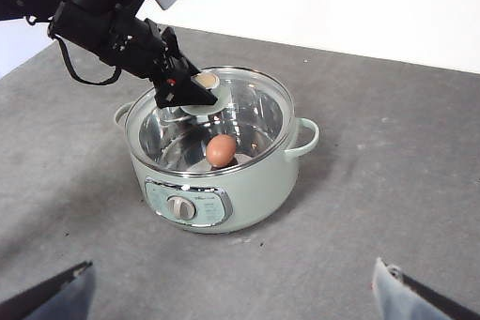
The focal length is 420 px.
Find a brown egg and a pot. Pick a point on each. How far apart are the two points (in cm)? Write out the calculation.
Brown egg: at (222, 145), depth ≈ 63.2 cm
Pot: at (199, 197), depth ≈ 53.2 cm
Gap in the image plane ≈ 7.9 cm
Depth gap = 63.2 - 53.2 = 10.0 cm
Straight-line distance = √(gap in the image plane² + depth gap²) = √(7.9² + 10.0²) = 12.7 cm
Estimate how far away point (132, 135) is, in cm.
59.7
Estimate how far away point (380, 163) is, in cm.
67.9
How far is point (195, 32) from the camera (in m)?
1.04
